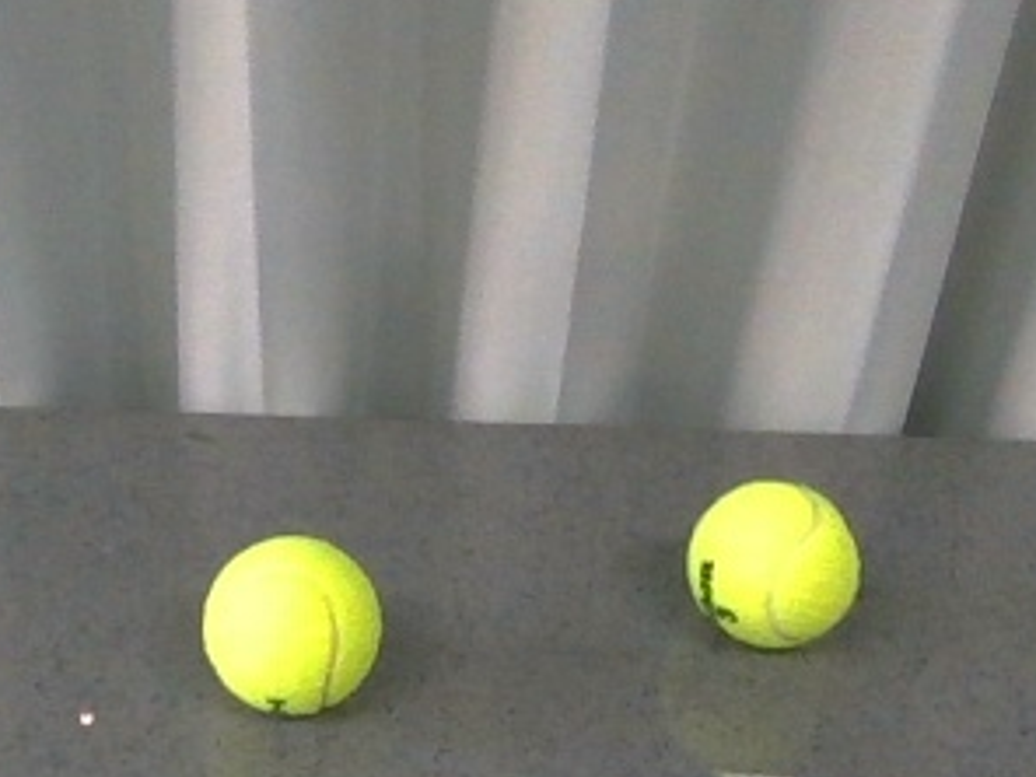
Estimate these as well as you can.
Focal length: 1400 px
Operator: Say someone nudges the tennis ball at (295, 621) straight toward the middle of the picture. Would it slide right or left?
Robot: Right.
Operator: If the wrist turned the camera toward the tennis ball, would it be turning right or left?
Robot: Left.
